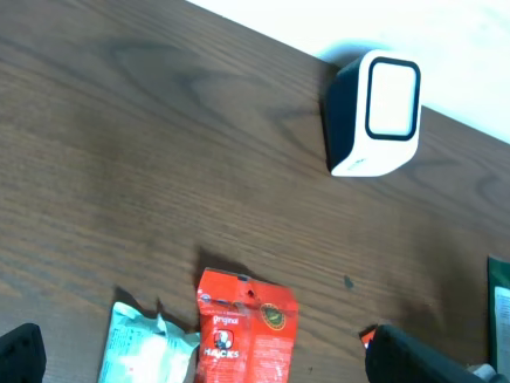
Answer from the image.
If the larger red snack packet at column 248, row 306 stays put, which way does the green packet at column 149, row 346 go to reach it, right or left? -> Right
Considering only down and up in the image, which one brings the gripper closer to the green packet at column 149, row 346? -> Down
